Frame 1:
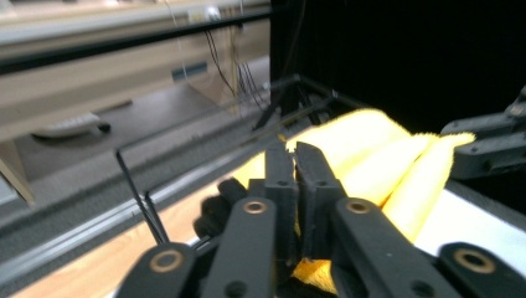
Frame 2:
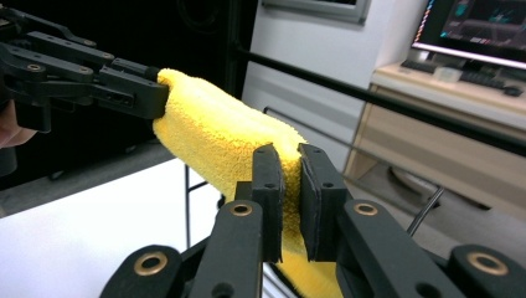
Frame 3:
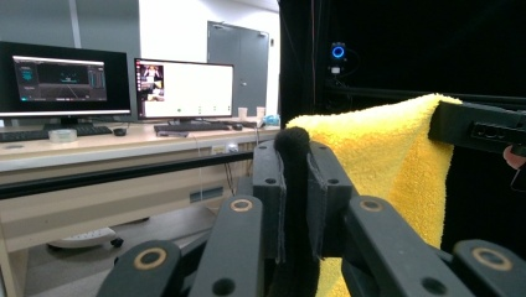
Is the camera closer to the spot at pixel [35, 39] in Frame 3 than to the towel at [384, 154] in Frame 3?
No
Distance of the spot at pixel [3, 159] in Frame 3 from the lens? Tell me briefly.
39.0 inches.
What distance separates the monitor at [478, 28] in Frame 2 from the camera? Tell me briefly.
I'd estimate 49.9 inches.
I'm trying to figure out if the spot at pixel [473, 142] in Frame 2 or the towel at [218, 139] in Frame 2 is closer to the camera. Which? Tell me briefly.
The nearer one is the towel at [218, 139] in Frame 2.
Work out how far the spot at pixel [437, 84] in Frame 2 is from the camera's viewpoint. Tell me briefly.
That's 44.2 inches.
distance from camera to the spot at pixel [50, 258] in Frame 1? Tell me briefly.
It's roughly 40.7 inches from the lens.
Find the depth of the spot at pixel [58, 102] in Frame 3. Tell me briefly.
Estimated at 54.2 inches.
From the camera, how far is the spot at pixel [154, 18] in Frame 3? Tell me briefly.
148.6 inches.
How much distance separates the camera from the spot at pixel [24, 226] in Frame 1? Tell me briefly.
About 44.4 inches.
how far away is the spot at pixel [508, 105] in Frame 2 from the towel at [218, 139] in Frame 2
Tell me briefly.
It's about 49.7 inches.
